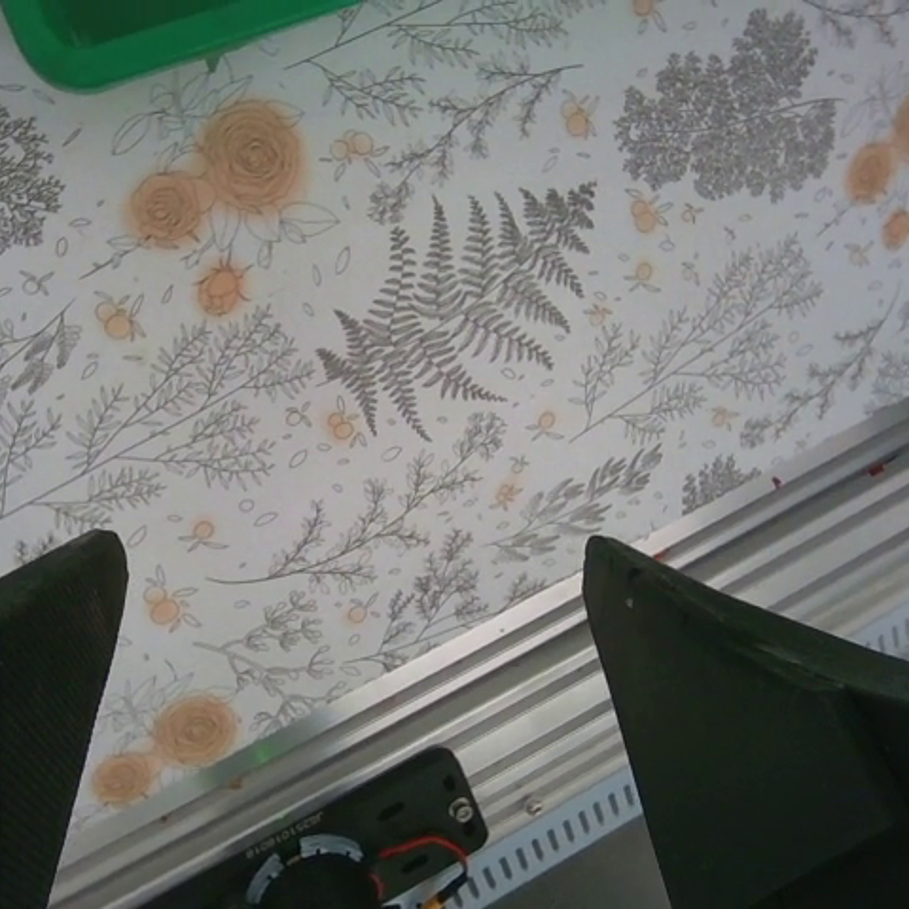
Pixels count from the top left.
Is the ribbed aluminium rail at pixel column 809, row 550 located on the left relative to the gripper in this image?

no

fingertips—the black mounting block at pixel column 353, row 872 distance?

292 mm

What's the range from the camera to the ribbed aluminium rail at pixel column 809, row 550?

447 mm

